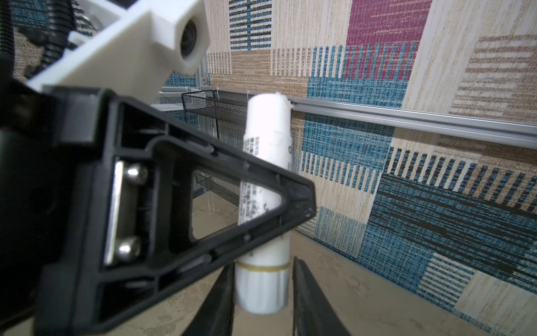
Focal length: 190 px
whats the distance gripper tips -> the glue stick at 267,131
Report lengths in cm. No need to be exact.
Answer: 7 centimeters
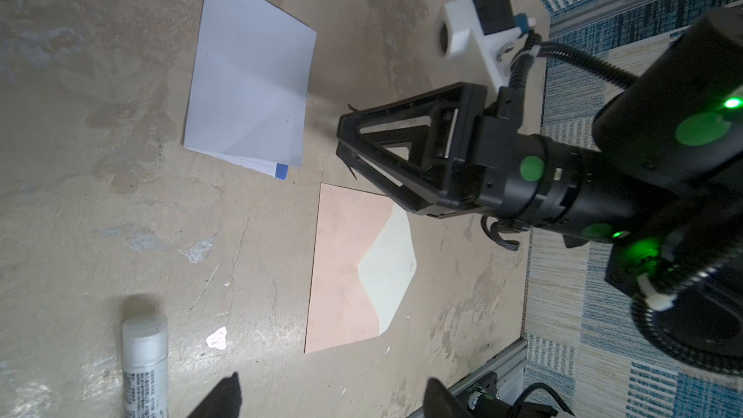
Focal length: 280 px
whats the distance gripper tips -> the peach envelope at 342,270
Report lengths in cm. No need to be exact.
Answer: 21 centimeters
